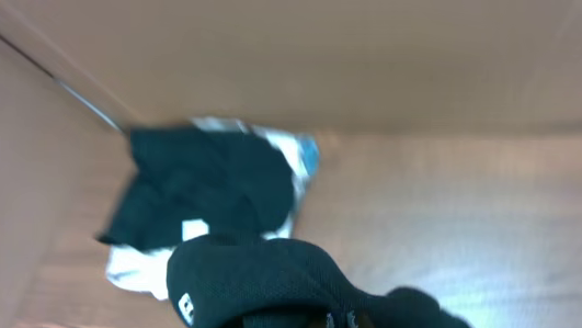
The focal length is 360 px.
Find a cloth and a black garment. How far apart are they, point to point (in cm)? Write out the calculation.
Cloth: pixel (137, 261), depth ≈ 50.6 cm
Black garment: pixel (213, 176), depth ≈ 52.3 cm
Difference across the image ≈ 16.1 cm
Depth difference = 52.3 − 50.6 = 1.7 cm
Distance = √(difference across the image² + depth difference²) = √(16.1² + 1.7²) = 16.2 cm
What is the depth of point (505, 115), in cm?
58.5
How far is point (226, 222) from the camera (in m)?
0.489
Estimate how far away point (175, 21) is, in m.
0.443
